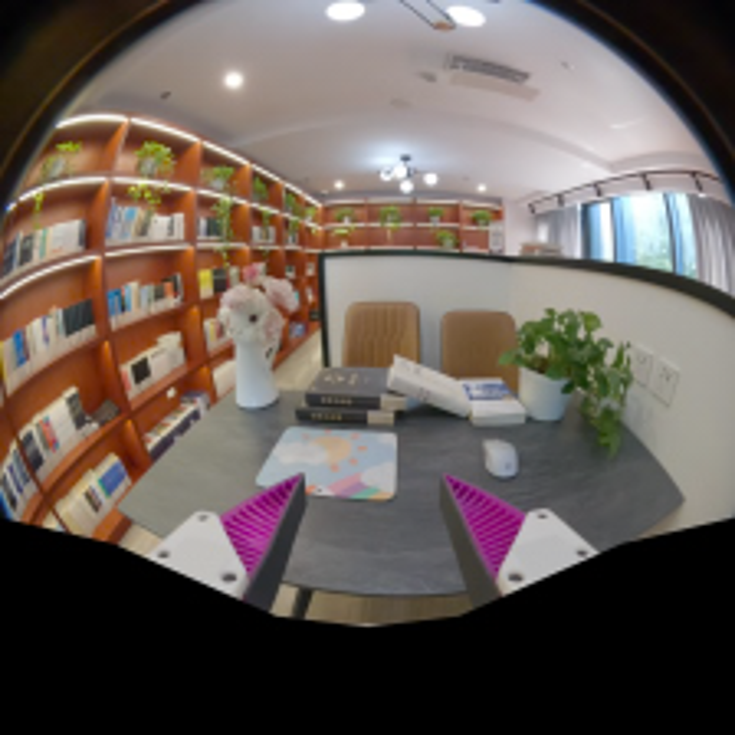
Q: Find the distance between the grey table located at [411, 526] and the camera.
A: Approx. 38.3 centimeters
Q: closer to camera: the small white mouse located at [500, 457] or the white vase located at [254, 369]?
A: The small white mouse
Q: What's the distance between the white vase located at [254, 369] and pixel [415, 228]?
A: Approx. 447.9 centimeters
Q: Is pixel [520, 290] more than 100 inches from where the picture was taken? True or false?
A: False
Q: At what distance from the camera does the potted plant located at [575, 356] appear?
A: Approx. 48.3 centimeters
